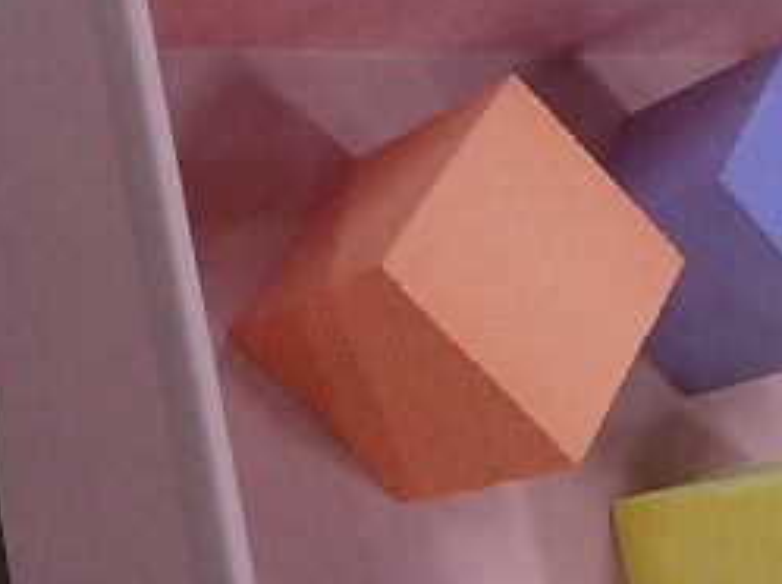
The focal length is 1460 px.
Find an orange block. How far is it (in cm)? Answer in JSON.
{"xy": [463, 309], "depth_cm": 29.4}
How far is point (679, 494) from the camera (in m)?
0.367
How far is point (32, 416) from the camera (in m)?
0.267
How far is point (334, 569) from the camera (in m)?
0.330
